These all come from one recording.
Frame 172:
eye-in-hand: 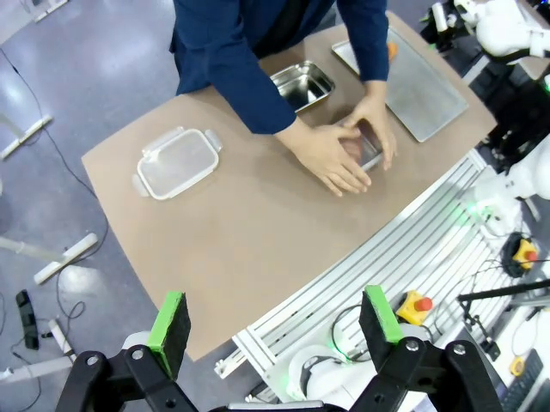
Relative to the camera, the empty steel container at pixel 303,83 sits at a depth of 835 millimeters.
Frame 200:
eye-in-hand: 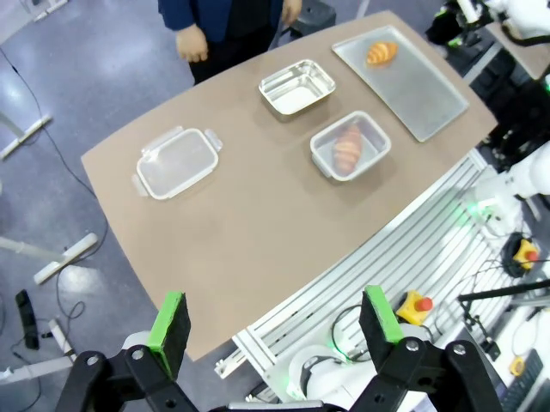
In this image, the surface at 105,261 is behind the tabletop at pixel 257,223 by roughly 784 millimeters.
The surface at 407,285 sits 835 millimeters from the camera.
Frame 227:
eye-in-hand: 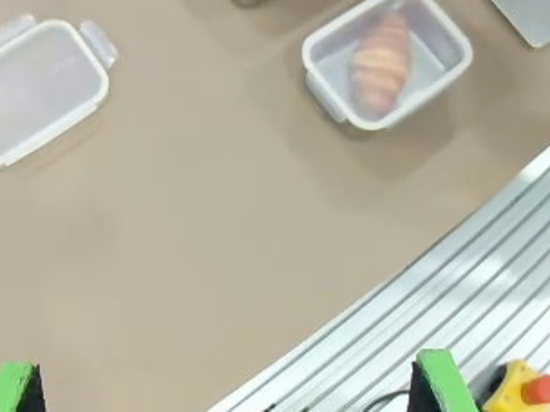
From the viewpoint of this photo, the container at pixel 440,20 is 757 millimeters away.
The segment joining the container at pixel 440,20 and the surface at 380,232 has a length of 266 millimeters.
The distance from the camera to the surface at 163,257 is 690 millimeters.
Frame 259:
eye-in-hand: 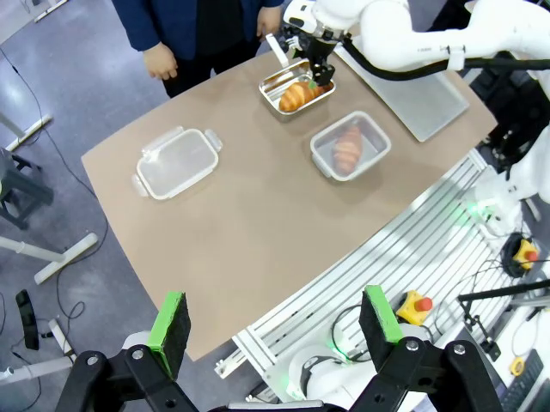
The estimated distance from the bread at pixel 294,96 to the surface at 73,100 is 1801 millimeters.
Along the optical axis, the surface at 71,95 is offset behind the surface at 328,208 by 1019 millimeters.
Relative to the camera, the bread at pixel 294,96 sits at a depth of 765 millimeters.
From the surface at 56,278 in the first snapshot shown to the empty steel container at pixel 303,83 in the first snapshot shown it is 1619 millimeters.
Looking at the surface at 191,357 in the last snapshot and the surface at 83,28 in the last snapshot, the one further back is the surface at 83,28 in the last snapshot.
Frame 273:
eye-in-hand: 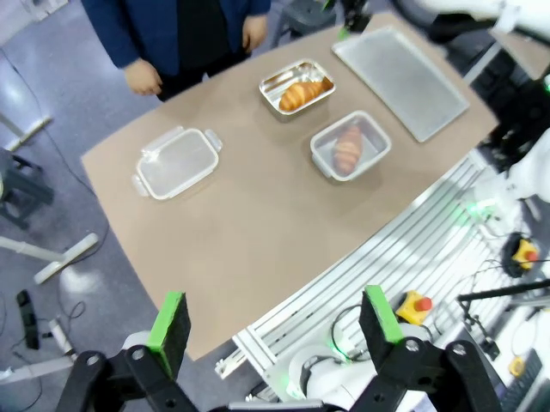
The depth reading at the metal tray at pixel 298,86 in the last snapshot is 771 millimeters.
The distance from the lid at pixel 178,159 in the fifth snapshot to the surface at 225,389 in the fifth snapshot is 1219 millimeters.
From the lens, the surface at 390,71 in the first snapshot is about 883 millimeters away.
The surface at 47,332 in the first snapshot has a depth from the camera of 1331 millimeters.
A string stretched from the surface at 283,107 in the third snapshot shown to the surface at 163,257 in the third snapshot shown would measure 222 millimeters.
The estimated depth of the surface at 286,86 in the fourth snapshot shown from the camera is 820 millimeters.
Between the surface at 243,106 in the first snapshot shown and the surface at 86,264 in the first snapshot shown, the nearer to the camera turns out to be the surface at 243,106 in the first snapshot shown.
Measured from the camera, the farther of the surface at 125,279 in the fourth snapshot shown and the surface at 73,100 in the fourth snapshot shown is the surface at 73,100 in the fourth snapshot shown.
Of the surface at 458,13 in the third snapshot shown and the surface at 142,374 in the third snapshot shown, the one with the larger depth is the surface at 458,13 in the third snapshot shown.
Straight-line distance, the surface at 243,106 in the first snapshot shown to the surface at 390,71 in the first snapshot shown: 566 millimeters.
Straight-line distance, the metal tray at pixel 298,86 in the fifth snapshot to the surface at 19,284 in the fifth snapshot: 1882 millimeters.
